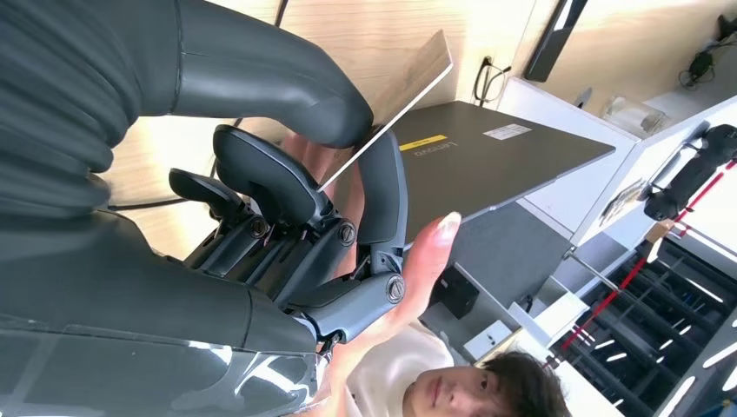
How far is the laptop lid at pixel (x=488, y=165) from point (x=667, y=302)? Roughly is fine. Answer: 614 cm.
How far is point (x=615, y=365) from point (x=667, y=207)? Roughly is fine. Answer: 557 cm.
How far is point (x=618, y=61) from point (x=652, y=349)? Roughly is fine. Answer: 549 cm.
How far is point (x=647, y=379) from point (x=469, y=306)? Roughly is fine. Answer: 327 cm.
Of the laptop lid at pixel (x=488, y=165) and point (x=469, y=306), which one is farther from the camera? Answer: Point (x=469, y=306).
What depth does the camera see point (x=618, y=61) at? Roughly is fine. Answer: 92 cm.
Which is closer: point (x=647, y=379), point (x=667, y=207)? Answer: Point (x=667, y=207).
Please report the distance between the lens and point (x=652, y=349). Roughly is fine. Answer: 487 cm.
